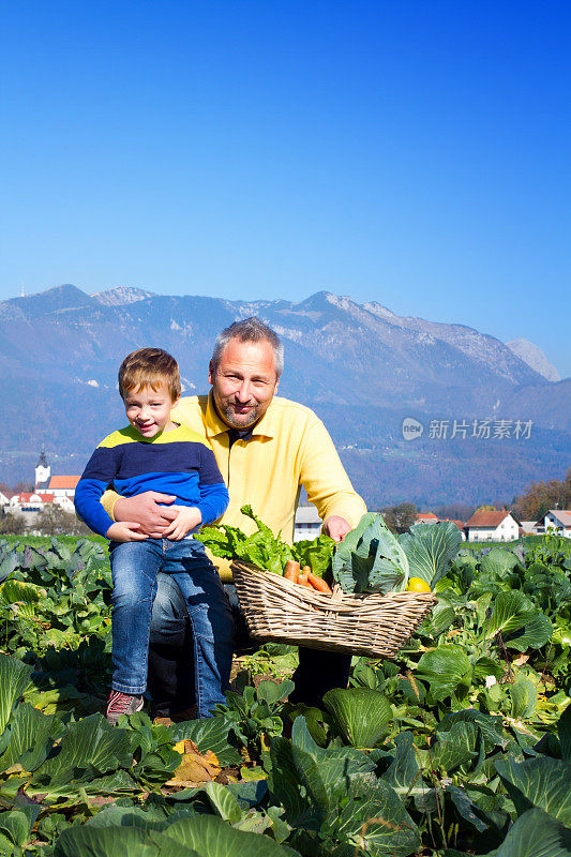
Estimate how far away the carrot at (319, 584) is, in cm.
285.7
